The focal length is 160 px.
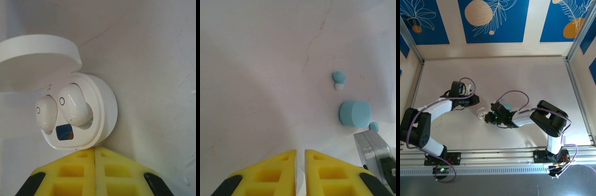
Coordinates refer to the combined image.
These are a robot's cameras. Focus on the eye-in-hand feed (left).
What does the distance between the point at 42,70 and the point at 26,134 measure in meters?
0.111

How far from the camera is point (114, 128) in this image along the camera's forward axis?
0.088 meters

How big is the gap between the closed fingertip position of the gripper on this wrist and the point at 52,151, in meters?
0.053

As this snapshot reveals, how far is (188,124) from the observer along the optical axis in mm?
64

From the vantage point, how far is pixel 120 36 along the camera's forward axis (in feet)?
0.274

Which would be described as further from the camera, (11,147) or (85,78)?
(11,147)

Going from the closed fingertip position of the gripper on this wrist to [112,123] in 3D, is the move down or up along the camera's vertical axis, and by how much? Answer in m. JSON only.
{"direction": "up", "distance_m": 0.021}

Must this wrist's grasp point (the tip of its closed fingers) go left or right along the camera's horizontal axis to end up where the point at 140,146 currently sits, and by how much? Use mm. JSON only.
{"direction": "right", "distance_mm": 22}

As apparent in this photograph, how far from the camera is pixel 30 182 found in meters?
0.057

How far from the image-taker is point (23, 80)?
8.1 centimetres

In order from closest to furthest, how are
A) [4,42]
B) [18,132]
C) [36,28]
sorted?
1. [4,42]
2. [36,28]
3. [18,132]

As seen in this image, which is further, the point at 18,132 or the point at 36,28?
the point at 18,132

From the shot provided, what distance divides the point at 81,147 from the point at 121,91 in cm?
3.6

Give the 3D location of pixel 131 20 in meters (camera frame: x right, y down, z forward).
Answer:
(0.016, -0.038, 0.079)

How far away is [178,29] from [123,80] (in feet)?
0.106

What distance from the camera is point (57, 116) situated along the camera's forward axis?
0.300 ft

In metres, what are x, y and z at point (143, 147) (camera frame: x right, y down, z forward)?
(0.022, 0.024, 0.077)

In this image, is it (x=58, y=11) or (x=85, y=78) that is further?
(x=58, y=11)

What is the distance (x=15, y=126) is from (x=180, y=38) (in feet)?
0.603

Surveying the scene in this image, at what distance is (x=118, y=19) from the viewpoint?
84 mm

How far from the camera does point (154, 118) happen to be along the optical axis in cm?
7.3

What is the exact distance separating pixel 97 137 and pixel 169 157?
0.032 metres

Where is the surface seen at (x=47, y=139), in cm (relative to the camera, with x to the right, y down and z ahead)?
(-3.3, 2.7, 10.3)

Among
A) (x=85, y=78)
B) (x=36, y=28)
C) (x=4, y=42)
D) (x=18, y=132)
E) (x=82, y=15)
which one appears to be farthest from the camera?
(x=18, y=132)

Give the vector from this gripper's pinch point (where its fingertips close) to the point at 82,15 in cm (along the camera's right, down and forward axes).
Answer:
(-0.8, -8.7, 0.8)

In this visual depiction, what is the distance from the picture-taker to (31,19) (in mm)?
146

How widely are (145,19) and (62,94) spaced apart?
0.173ft
